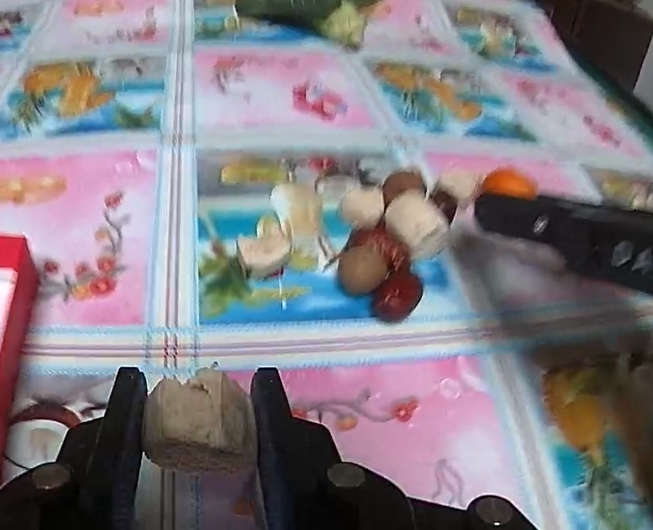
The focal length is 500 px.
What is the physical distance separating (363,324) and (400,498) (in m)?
0.14

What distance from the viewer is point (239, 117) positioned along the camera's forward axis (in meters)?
0.31

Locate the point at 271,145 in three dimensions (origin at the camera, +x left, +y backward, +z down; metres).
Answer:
(0.032, -0.292, -0.072)

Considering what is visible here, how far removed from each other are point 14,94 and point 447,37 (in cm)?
42.8

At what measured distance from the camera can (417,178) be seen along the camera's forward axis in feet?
0.83

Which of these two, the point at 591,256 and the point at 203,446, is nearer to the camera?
the point at 203,446

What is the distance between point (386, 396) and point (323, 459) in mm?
109

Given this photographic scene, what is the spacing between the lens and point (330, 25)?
407 millimetres

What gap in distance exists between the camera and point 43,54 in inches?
13.72

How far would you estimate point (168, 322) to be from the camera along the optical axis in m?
0.20

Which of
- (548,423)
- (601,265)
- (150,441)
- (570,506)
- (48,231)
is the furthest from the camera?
(48,231)

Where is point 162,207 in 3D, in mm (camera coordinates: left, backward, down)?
(83, -242, -30)

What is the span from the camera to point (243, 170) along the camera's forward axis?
0.27m

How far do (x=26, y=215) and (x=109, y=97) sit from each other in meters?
0.13

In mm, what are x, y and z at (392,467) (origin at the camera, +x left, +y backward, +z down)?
(-27, -171, 73)

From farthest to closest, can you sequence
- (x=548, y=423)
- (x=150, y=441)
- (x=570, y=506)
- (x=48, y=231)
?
(x=48, y=231), (x=548, y=423), (x=570, y=506), (x=150, y=441)

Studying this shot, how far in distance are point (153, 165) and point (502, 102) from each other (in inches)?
11.76

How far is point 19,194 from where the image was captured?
230 mm

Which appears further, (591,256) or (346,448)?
(346,448)

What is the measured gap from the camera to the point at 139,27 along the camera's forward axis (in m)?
0.40

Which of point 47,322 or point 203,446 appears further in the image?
point 47,322

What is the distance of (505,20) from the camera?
53.8 centimetres

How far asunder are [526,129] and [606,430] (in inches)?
9.99
